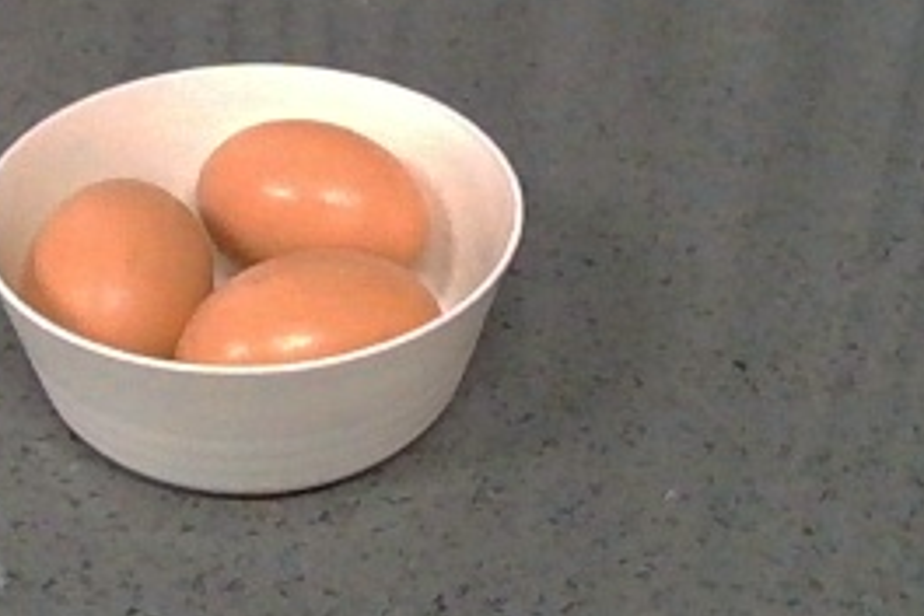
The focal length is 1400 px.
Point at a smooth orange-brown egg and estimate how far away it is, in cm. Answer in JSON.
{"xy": [288, 187], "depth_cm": 32.6}
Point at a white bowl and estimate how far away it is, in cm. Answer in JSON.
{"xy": [187, 425], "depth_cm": 26.9}
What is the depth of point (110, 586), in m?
0.271
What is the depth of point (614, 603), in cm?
26.5
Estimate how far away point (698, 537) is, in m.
0.280
